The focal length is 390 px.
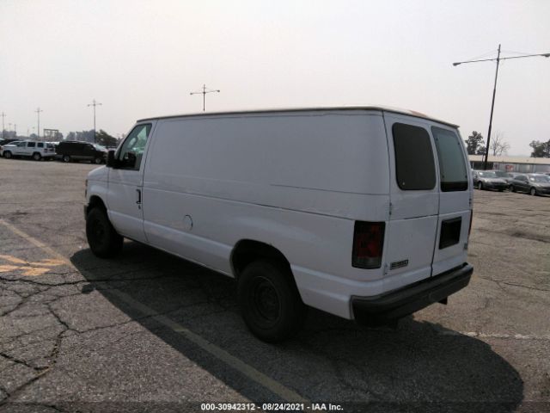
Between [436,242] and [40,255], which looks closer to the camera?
[436,242]

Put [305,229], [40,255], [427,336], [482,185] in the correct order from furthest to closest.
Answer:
1. [482,185]
2. [40,255]
3. [427,336]
4. [305,229]

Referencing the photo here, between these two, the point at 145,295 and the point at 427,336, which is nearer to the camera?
the point at 427,336

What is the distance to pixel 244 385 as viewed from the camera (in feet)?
9.85

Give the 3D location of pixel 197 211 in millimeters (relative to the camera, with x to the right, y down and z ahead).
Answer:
(-854, 52, 4285)

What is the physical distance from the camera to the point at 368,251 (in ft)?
9.73

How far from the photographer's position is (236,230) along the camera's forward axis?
12.5ft

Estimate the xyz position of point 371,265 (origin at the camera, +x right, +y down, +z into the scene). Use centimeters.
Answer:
(74, 45, 299)

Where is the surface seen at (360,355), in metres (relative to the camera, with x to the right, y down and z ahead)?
(0.78, 1.36, 3.55)

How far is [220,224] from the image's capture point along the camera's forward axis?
4016 millimetres

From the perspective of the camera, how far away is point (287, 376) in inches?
124

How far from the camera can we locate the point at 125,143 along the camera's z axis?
5570mm

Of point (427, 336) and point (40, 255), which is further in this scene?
point (40, 255)

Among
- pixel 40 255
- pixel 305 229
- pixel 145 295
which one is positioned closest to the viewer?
pixel 305 229

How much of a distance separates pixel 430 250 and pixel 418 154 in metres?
0.89

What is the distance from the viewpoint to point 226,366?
3238 millimetres

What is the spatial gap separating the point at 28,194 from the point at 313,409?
1381cm

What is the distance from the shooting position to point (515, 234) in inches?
402

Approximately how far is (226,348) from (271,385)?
68cm

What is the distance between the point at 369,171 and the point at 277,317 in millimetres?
1610

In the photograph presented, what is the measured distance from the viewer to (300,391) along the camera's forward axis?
9.75 ft

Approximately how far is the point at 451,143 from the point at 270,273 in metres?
2.29

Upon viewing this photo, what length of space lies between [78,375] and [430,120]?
3.70 metres
